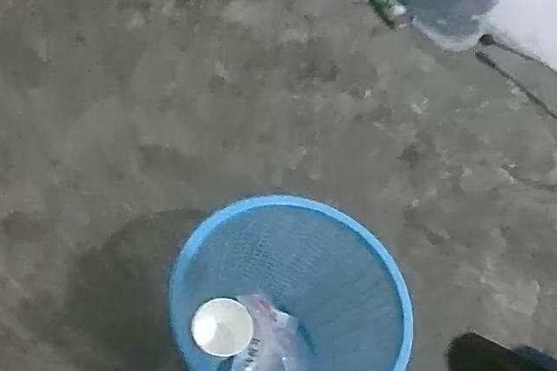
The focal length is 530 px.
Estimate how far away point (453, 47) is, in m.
1.152
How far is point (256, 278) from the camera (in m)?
0.664
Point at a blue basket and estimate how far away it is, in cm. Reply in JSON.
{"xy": [296, 252], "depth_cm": 61.9}
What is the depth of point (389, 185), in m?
0.890
